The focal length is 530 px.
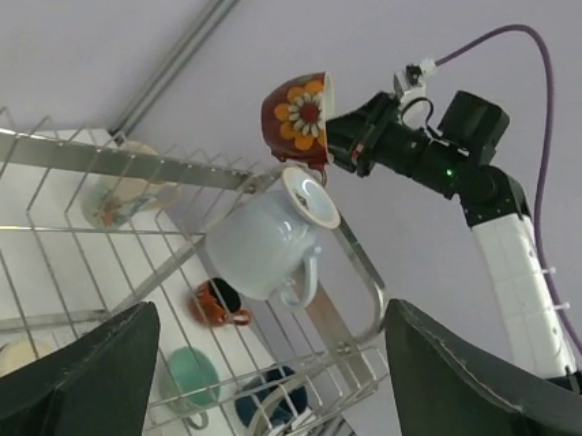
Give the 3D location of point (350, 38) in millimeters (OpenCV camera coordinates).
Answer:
(97, -294, 894)

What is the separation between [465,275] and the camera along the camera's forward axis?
2.850ft

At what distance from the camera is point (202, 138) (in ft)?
3.440

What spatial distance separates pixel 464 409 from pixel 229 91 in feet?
3.172

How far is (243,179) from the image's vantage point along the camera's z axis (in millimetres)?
556

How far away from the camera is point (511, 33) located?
31.23 inches

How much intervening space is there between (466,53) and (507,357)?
1.579ft

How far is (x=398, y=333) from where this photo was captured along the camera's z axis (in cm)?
13.4

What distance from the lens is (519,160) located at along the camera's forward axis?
0.816 metres

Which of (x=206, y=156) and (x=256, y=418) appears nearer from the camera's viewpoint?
(x=256, y=418)

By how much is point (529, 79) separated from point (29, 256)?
0.764m

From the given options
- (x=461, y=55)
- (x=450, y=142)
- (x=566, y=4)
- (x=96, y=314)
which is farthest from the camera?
(x=461, y=55)

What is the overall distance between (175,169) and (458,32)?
0.550 meters

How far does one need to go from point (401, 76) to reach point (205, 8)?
44.0cm

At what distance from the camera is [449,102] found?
84.7 cm

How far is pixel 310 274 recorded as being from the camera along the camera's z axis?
1.507 ft

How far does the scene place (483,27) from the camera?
809mm

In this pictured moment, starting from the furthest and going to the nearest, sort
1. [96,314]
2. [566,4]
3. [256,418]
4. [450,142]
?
[566,4], [96,314], [450,142], [256,418]

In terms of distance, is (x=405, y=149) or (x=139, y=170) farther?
(x=405, y=149)

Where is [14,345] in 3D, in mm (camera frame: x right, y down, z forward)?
(-273, 125, 504)

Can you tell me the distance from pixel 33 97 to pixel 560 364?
2.740 feet

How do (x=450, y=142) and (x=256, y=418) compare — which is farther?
(x=450, y=142)

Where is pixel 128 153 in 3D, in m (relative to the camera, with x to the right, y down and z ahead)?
(-0.131, -0.052, 0.426)
